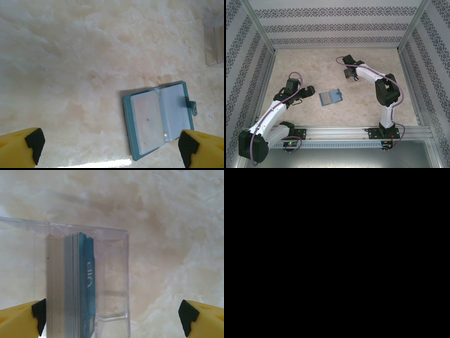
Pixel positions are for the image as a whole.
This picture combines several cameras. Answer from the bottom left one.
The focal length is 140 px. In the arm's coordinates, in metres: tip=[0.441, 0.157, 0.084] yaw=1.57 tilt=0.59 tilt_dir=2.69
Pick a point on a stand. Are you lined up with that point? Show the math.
Stand: pixel (113, 275)
Going straight down, the gripper lands at: (94, 289)
Offset right in the picture: about 0.024 m
Offset up in the picture: about 0.016 m
Picture right, in the arm's axes = (cos(yaw), sin(yaw)) = (cos(1.57), sin(1.57)) = (0.001, 1.000)
Picture up, in the arm's axes = (-sin(yaw), cos(yaw)) = (-1.000, 0.001)
Move = offset right * picture right + offset up * picture up = 0.024 * (0.001, 1.000) + 0.016 * (-1.000, 0.001) = (-0.016, 0.024) m
Target = tip + move = (0.441, 0.157) + (-0.016, 0.024) = (0.425, 0.181) m
Distance to move = sqrt((-0.016)^2 + 0.024^2) = 0.029 m
Lined up (within 0.02 m)? 0.029 >= 0.02, so no
